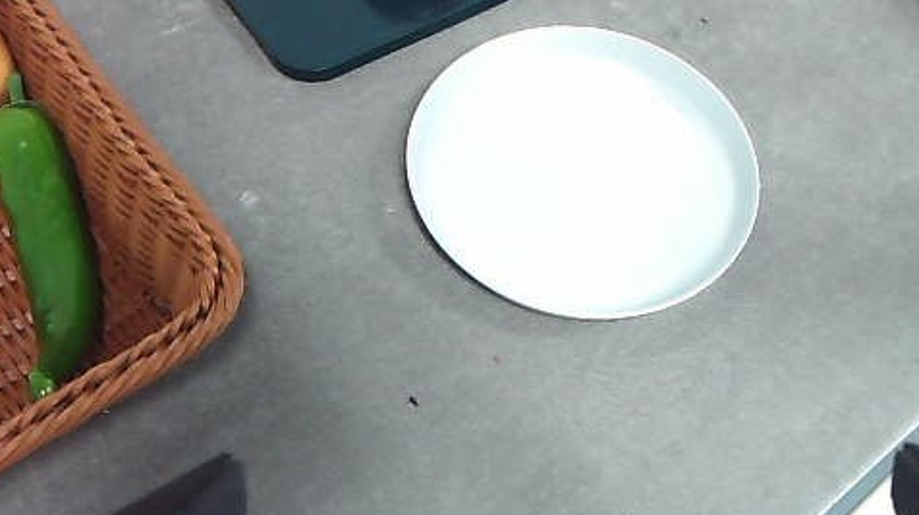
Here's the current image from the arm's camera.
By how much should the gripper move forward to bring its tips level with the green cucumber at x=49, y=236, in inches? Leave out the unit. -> 9.9
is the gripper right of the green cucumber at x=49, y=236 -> yes
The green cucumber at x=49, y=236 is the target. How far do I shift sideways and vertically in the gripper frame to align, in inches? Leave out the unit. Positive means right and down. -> -8.8, 2.0
